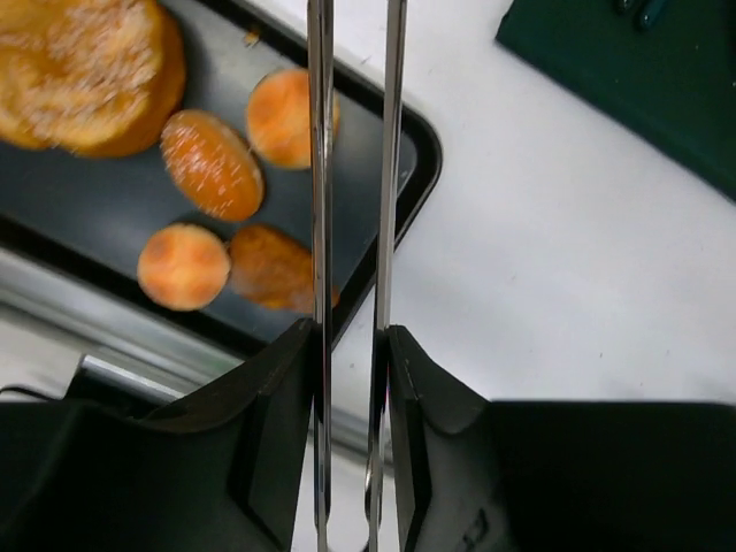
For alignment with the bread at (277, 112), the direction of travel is left.
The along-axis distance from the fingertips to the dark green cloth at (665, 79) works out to 26.6cm.
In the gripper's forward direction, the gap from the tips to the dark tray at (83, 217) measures 17.5cm.
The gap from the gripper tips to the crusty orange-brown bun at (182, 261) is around 22.5cm.
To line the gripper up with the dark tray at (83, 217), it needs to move 21.7cm to the left.
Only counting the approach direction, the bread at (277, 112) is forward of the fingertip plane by 20.0cm.
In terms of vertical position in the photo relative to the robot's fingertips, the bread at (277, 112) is further up.
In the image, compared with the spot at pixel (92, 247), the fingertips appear lower.
